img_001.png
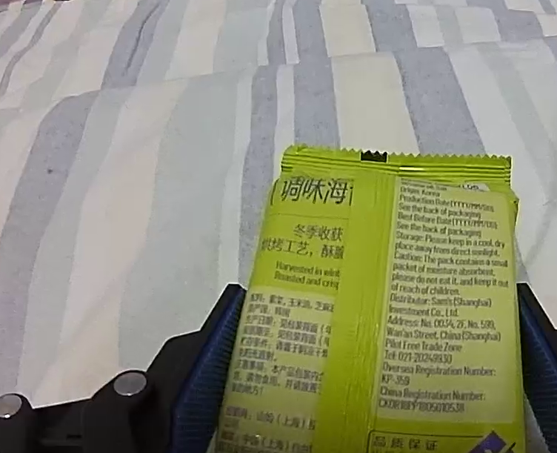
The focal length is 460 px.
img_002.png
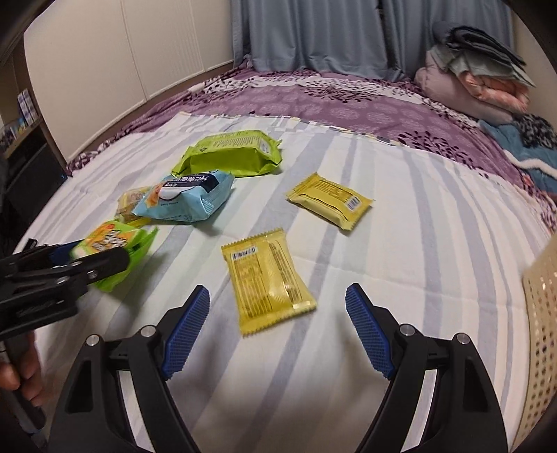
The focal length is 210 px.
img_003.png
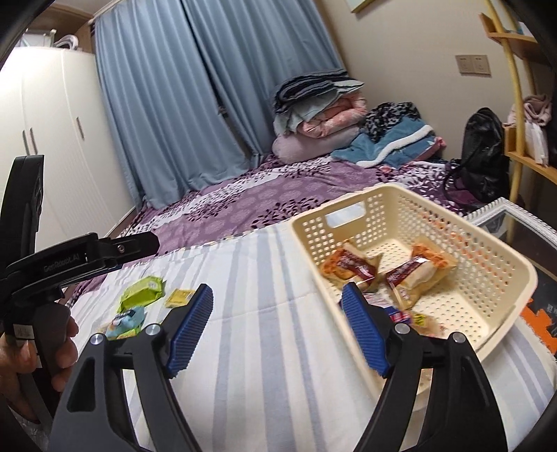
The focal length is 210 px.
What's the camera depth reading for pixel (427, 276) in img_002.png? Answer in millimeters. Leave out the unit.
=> 148
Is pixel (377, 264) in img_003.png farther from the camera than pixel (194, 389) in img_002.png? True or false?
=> True
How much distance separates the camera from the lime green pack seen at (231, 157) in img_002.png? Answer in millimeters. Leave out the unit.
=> 251
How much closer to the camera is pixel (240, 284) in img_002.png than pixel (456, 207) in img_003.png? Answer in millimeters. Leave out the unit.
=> 334
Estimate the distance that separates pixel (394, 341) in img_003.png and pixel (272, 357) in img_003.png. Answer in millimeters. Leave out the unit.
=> 210
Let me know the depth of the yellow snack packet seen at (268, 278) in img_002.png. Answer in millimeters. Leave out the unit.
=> 151
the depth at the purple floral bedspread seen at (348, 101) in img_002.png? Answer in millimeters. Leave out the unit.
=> 644
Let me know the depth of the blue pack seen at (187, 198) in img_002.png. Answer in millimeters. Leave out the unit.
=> 183
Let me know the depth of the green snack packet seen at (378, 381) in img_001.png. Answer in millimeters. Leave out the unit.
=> 90
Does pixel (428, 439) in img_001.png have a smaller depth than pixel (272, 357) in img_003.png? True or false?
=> True
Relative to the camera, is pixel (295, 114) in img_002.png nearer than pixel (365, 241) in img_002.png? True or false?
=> False
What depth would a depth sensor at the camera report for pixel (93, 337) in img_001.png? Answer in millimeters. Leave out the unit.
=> 146
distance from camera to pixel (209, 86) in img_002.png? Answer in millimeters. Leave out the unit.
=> 931
